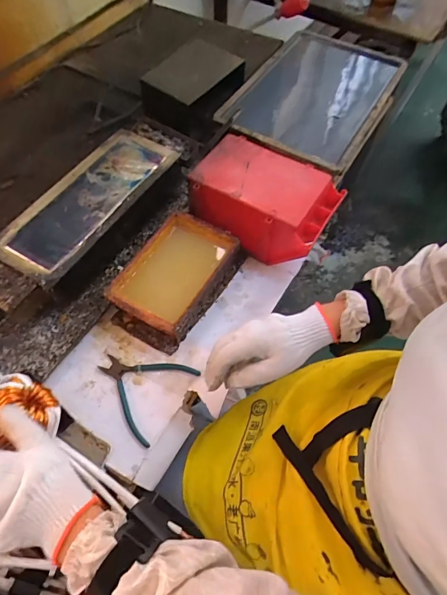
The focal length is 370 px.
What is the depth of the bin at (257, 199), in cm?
65.8
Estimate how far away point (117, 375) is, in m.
0.554
